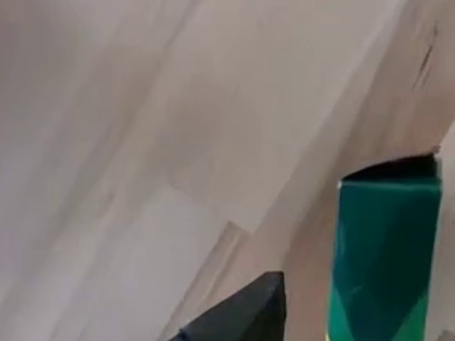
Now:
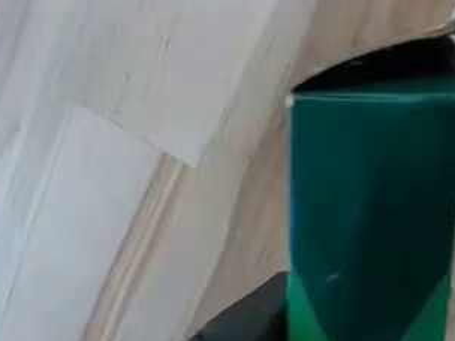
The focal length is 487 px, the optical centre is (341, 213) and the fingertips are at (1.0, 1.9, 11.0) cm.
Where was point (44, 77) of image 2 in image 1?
[141, 162]
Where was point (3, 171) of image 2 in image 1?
[93, 232]
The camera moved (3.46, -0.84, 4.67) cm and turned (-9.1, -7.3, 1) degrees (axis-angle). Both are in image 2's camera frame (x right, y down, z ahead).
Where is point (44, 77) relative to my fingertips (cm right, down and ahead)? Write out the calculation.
Same point in image 1: (141, 162)
Lens distortion: small
Corrected for the turn = (141, 162) rotated by (9.1, 7.3, -1) degrees = (204, 89)
Parallax in x = 204 − 44 = 160 px
Pixels from centre = 204 − 341 = -137 px
Depth = (focal length × move right − pixels from centre × move ahead) ÷ parallax = (487 × 3.46 − (-137) × 4.67) ÷ 160 = (1685.02 − (-639.79)) ÷ 160 = 2324.81 ÷ 160 = 14.5 cm
Right of the camera ≈ -8.9 cm
Down from the camera ≈ -4.2 cm
Offset = (right, down, depth) − fingertips = (-8.9, -4.2, 14.5) − (1.0, 1.9, 11.0) = (-9.9, -6.1, 3.5) cm
Would closing now pinch that exact spot? no
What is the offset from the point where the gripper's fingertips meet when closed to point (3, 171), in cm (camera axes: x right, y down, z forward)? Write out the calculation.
Same point in image 1: (93, 232)
Lens distortion: small
Corrected for the turn = (93, 232) rotated by (9.1, 7.3, -1) degrees = (165, 159)
Parallax in x = 165 − 3 = 162 px
Pixels from centre = 165 − 341 = -176 px
Depth = (focal length × move right − pixels from centre × move ahead) ÷ parallax = (487 × 3.46 − (-176) × 4.67) ÷ 162 = (1685.02 − (-821.92)) ÷ 162 = 2506.94 ÷ 162 = 15.5 cm
Right of the camera ≈ -10.9 cm
Down from the camera ≈ -1.4 cm
Offset = (right, down, depth) − fingertips = (-10.9, -1.4, 15.5) − (1.0, 1.9, 11.0) = (-11.9, -3.3, 4.5) cm
Would closing now pinch that exact spot? no
